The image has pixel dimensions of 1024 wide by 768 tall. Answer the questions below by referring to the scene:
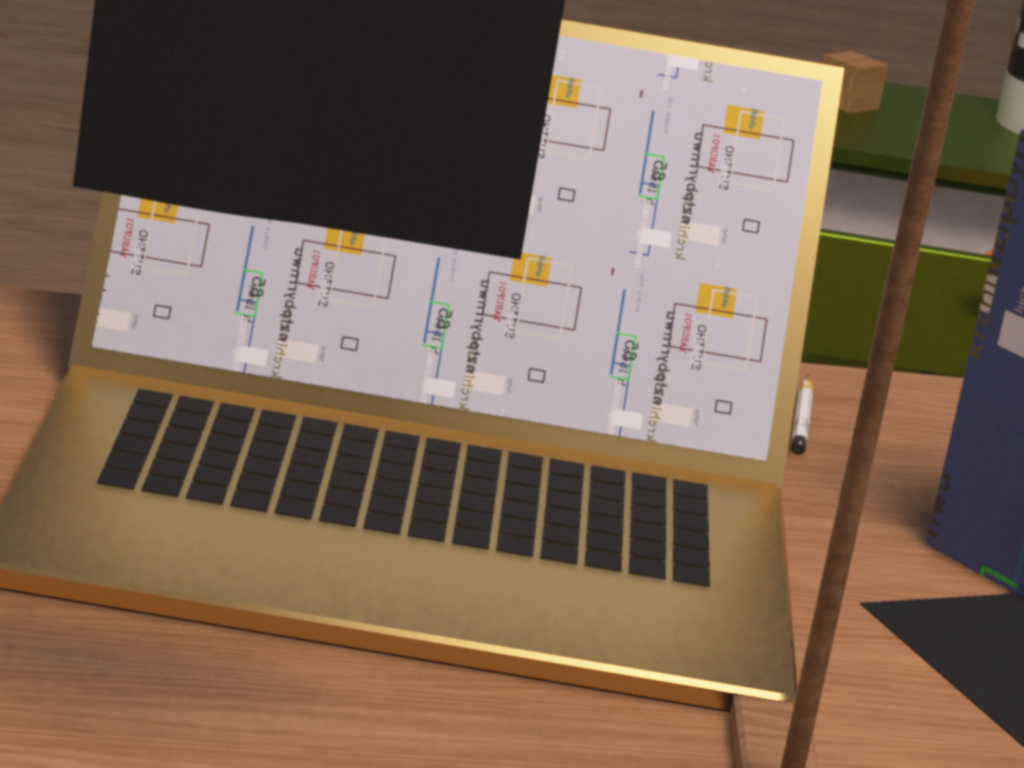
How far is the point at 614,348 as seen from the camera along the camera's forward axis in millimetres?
1466

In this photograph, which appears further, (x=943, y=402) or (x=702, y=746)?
(x=943, y=402)

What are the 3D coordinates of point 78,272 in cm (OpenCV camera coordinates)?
(-45.8, -11.8, 333.7)

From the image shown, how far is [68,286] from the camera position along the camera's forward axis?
3.294m

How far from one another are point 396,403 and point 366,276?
6.2cm

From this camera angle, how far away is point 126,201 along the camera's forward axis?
1.470 meters

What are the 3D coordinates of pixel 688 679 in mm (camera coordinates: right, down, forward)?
(70, 117, 1252)

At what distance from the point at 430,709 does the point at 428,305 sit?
0.297 meters

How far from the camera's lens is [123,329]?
1.457 meters

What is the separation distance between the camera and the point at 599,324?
1.468m

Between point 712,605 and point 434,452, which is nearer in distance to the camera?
point 712,605

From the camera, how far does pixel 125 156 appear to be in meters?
1.077

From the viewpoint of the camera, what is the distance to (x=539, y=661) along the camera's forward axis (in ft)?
4.103

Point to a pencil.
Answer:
(802, 417)

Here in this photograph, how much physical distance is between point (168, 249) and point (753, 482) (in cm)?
29.2

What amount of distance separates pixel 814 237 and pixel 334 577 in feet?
1.069

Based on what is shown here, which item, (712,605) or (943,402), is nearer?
(712,605)

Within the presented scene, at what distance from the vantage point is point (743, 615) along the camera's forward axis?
1.316 metres
